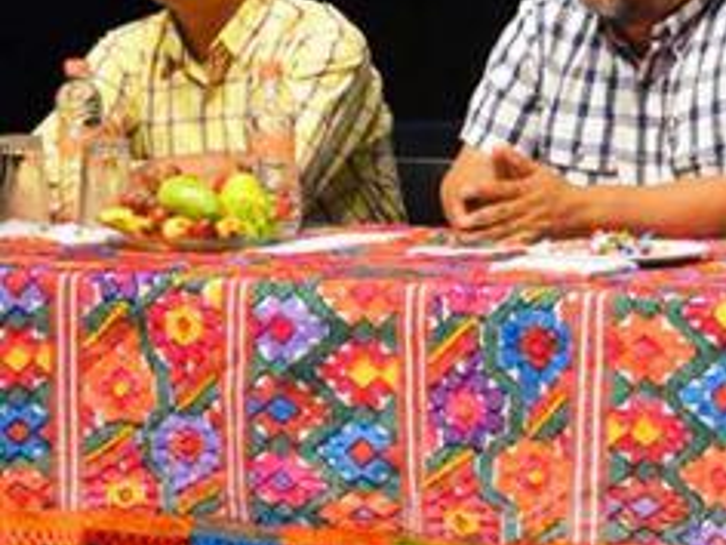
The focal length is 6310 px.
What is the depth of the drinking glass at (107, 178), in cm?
861.9
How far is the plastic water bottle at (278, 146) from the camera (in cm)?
861.4
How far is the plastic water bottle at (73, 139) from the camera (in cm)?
910.7
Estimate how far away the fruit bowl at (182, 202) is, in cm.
830.1
